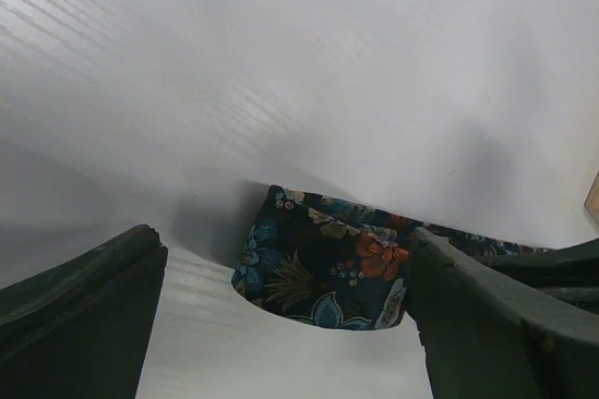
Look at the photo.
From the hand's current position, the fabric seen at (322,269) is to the right.
